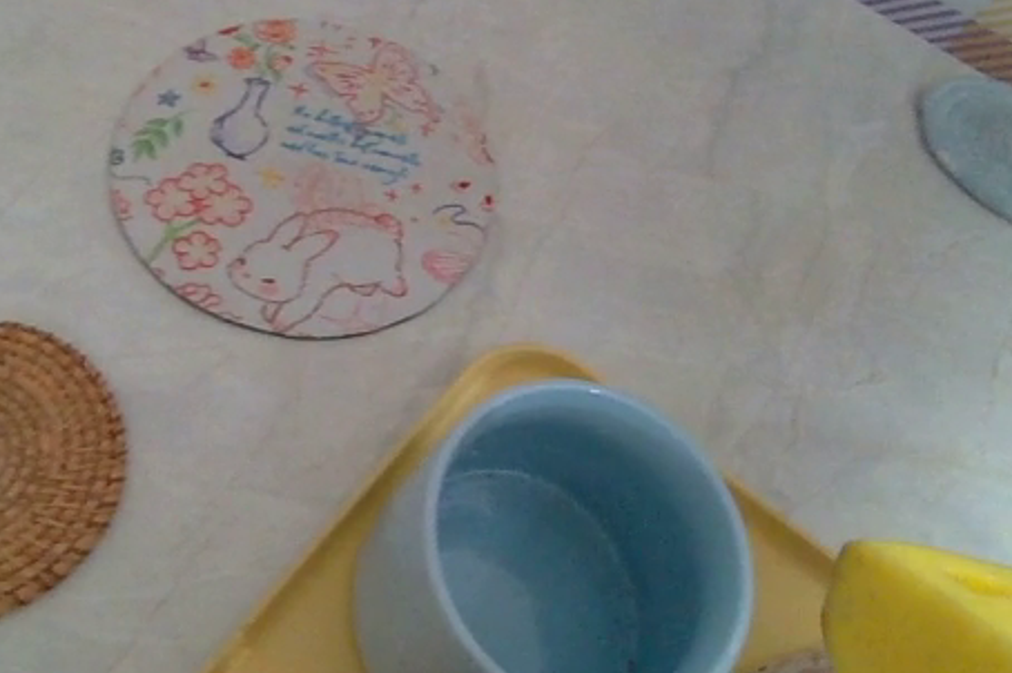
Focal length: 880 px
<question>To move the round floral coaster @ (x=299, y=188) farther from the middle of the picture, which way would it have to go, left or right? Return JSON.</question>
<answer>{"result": "left"}</answer>
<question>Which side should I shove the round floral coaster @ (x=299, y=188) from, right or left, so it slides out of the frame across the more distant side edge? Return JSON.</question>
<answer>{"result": "left"}</answer>
